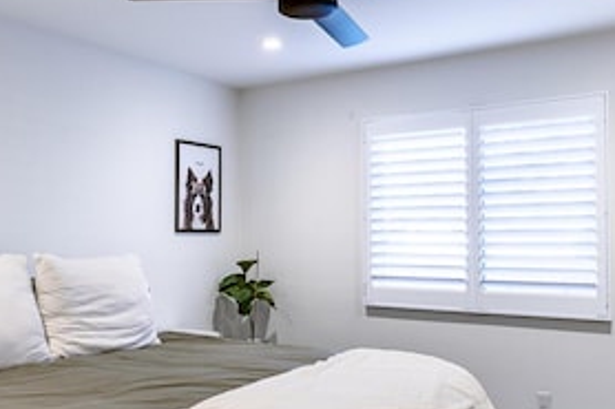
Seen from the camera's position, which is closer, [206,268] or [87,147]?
[87,147]

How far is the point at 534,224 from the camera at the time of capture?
414 centimetres

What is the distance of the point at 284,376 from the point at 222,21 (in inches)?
77.0

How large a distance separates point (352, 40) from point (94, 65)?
1.81 metres

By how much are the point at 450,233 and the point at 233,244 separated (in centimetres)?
166

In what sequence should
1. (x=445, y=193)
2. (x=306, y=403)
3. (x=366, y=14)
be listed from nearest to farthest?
(x=306, y=403) → (x=366, y=14) → (x=445, y=193)

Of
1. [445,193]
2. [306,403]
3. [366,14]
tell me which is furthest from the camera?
[445,193]

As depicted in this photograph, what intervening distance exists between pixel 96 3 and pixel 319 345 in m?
2.77

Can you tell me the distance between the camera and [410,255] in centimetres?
453

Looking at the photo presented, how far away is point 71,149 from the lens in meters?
3.88

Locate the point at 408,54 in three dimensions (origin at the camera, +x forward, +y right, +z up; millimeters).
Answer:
(4397, 603, 918)

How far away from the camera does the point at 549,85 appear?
4169 millimetres

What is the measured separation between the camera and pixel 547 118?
4139 mm

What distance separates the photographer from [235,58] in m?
4.39

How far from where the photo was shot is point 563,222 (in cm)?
407

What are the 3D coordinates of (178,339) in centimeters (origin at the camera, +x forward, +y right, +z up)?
(380, -75, -78)

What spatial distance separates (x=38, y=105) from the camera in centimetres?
369

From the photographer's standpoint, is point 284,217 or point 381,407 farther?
point 284,217

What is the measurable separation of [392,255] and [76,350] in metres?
2.25

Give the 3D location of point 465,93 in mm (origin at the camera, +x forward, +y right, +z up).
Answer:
(4417, 961, 671)

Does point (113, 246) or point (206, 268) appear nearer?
point (113, 246)

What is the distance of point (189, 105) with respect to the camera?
15.7ft

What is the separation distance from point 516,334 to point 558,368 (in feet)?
0.96
